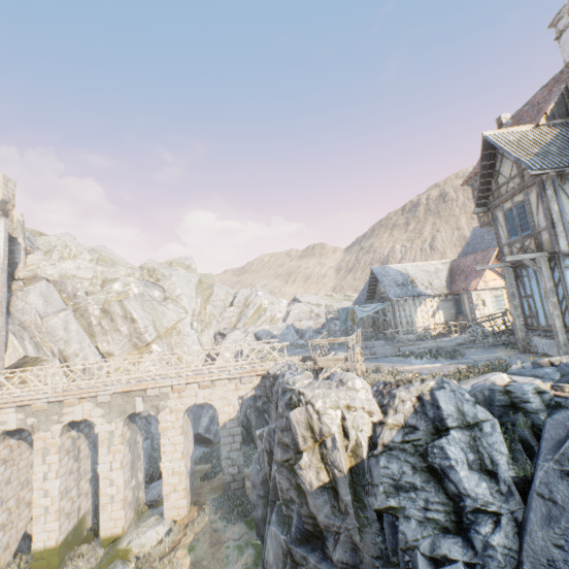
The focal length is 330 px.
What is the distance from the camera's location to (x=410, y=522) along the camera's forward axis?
7750mm

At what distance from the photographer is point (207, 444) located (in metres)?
28.4

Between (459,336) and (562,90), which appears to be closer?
(562,90)

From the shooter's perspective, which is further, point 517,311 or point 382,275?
point 382,275

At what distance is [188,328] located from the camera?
3627cm

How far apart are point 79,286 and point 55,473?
68.7 ft

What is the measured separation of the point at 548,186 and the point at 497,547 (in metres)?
12.1

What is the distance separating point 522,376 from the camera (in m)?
9.82

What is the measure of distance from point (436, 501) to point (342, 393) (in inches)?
131

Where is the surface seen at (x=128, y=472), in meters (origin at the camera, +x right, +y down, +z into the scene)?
(-8.20, 9.82, 17.63)

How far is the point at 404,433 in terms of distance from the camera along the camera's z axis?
893 centimetres

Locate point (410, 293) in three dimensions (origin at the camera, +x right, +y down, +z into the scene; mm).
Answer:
(10315, 671, 27386)

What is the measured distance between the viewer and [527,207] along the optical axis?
45.3 feet

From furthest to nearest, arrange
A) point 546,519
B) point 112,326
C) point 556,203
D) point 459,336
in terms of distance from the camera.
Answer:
point 112,326 > point 459,336 > point 556,203 > point 546,519

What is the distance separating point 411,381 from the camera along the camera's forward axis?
10.0 meters

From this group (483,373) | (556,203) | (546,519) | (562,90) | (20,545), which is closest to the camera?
(546,519)

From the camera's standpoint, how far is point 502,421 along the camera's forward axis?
28.9 ft

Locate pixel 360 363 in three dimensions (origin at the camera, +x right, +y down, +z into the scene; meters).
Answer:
(2.95, 3.06, 13.17)

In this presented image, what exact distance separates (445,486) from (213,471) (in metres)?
16.3

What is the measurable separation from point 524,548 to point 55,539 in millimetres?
19490

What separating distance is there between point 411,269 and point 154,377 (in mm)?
22814

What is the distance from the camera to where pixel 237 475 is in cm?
1770

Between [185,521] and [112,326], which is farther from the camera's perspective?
[112,326]
